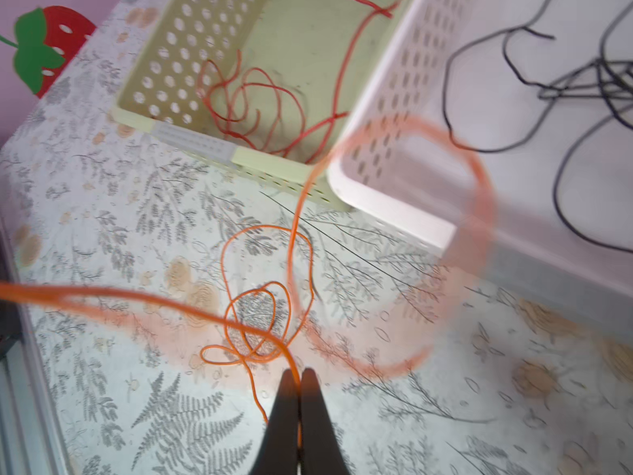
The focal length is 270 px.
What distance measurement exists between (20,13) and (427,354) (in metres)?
0.724

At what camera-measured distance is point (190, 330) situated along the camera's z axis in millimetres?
235

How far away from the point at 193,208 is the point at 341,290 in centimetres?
16.9

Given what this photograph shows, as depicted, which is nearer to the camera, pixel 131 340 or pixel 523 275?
pixel 523 275

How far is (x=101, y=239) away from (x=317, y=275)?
26.4 cm

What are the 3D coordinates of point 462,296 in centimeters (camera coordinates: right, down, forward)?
(9.3, 3.5, 18.2)

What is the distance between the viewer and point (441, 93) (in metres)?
0.217

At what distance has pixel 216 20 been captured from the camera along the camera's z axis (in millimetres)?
265

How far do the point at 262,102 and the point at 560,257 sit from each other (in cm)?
26.3

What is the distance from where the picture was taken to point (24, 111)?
47.4 centimetres

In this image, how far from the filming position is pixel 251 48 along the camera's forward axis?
0.974ft

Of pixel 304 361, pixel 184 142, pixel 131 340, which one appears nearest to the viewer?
pixel 184 142

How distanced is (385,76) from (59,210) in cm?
42.6

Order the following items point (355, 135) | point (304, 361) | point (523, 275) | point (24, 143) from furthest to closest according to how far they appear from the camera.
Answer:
point (24, 143)
point (304, 361)
point (355, 135)
point (523, 275)

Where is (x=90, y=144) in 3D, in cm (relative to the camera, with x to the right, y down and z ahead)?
(-31.2, -12.0, 35.4)

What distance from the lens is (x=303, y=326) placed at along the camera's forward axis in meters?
0.207

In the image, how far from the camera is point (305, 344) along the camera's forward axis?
8.00 inches

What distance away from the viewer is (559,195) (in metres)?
0.178

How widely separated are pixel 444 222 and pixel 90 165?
428 mm

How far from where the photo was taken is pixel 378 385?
0.601 ft

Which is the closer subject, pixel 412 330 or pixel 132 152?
pixel 412 330

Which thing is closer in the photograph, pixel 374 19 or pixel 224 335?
pixel 224 335

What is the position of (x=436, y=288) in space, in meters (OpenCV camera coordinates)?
(0.079, 0.031, 0.188)
